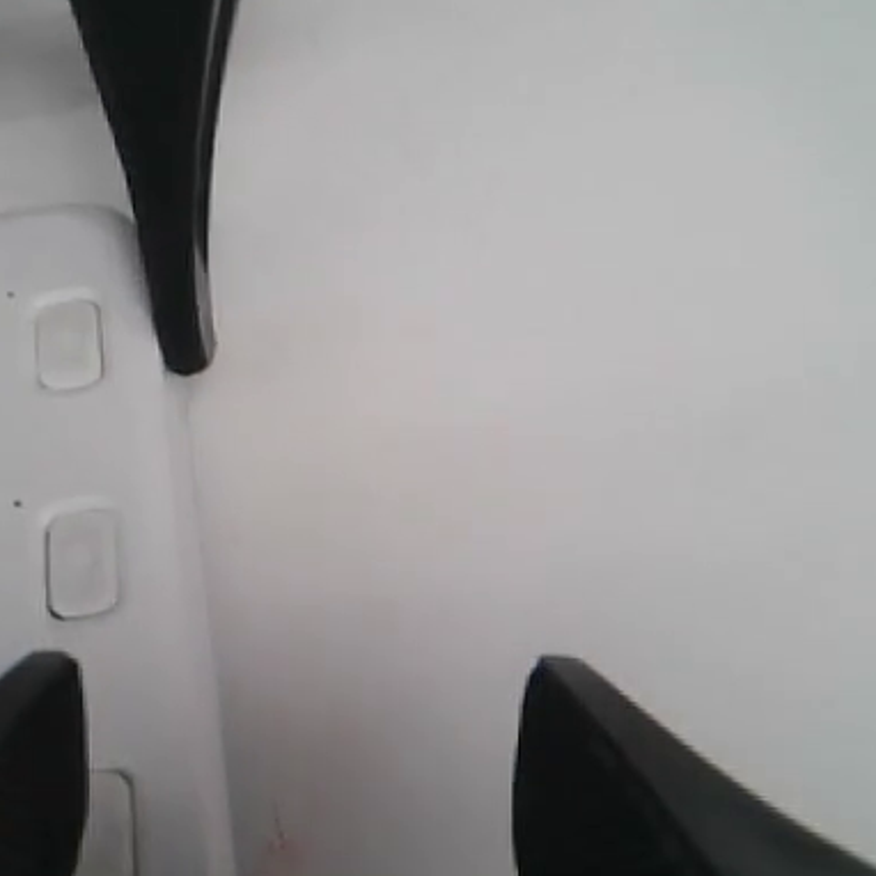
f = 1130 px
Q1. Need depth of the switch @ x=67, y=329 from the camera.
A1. 19.9 centimetres

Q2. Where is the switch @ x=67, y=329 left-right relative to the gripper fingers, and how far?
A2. 3.9 centimetres to the left

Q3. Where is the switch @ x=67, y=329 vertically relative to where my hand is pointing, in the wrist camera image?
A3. 2.8 centimetres up

